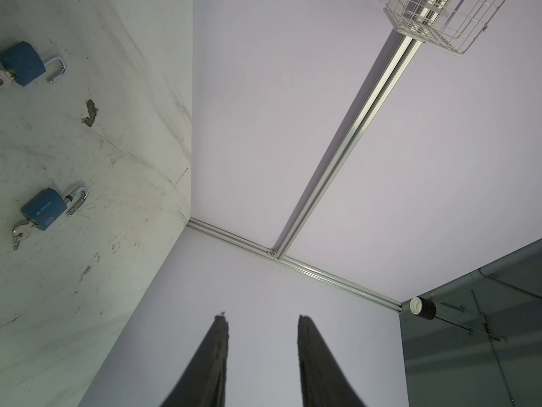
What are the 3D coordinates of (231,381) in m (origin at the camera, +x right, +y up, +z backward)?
(-0.121, -0.504, -0.699)

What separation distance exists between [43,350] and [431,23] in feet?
2.477

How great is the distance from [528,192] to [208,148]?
77.8cm

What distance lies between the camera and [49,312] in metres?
0.338

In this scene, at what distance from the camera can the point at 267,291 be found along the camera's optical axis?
0.880m

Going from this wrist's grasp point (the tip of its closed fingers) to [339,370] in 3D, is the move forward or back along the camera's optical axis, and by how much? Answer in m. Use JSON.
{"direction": "back", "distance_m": 0.026}

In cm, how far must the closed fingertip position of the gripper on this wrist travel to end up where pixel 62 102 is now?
31.0

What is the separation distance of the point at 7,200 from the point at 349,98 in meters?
0.542

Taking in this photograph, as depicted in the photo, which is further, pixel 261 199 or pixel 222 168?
pixel 261 199

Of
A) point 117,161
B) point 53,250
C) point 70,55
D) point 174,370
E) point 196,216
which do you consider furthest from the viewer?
point 196,216

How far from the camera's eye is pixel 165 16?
13.87 inches

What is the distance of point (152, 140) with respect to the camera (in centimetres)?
44.5

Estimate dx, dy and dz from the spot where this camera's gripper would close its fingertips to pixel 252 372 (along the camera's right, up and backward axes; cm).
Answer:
(-5.5, -44.6, -63.1)

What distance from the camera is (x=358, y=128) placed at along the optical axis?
0.499 m

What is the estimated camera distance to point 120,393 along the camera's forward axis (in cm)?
61.5

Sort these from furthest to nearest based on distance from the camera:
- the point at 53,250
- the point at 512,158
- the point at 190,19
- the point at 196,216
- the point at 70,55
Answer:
the point at 196,216 → the point at 512,158 → the point at 190,19 → the point at 53,250 → the point at 70,55

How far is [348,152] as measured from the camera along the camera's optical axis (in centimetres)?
53.7

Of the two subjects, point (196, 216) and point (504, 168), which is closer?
point (504, 168)

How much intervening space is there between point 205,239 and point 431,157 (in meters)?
0.783

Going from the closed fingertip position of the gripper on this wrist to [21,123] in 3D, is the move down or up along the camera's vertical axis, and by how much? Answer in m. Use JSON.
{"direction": "up", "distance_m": 0.121}

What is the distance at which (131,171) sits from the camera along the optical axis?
0.412 m

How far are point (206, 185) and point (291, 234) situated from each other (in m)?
0.335

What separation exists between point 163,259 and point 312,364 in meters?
0.785

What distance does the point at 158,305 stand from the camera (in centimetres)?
75.3

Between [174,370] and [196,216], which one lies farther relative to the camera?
[196,216]

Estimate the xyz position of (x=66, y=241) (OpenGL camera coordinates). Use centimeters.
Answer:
(-29.1, -5.1, -32.0)

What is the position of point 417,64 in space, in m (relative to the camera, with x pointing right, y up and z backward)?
(0.257, 0.228, -0.403)
